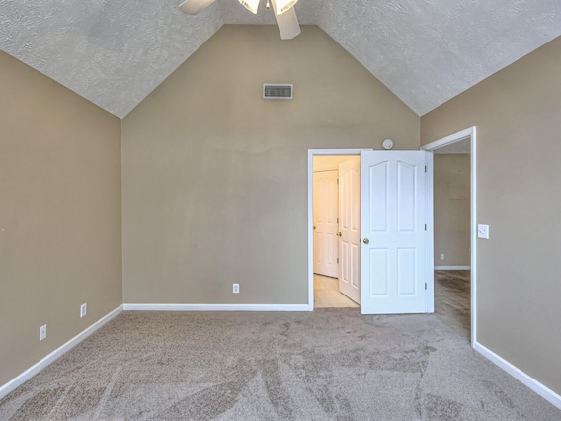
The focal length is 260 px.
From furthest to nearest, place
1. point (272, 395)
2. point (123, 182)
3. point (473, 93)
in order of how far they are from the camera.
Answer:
point (123, 182), point (473, 93), point (272, 395)

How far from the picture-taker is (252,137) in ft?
11.1

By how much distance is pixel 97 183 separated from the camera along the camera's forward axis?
2.84 metres

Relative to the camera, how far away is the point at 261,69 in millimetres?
3395

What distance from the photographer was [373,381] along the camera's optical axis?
6.80ft

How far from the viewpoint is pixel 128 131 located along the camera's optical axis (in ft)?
10.8

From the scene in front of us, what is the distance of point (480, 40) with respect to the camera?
221cm

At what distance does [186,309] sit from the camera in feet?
11.0

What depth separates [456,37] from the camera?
2310 millimetres

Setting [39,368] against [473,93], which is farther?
[473,93]

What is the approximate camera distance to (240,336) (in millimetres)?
2725

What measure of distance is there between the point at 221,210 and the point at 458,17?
2990 mm

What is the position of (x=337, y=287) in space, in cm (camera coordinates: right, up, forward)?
(96, -131, 448)

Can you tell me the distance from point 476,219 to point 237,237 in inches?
103

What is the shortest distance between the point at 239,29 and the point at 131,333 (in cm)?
392

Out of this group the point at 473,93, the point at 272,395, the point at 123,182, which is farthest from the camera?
the point at 123,182

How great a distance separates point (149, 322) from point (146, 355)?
2.39ft

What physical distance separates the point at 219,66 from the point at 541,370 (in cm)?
432

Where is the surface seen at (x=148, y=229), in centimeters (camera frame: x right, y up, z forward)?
(-176, -26, 334)

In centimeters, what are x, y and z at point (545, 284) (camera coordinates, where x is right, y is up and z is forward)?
(193, -54, 199)

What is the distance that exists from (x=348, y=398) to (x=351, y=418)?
18cm

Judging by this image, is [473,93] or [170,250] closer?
[473,93]

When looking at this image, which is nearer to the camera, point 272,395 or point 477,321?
point 272,395
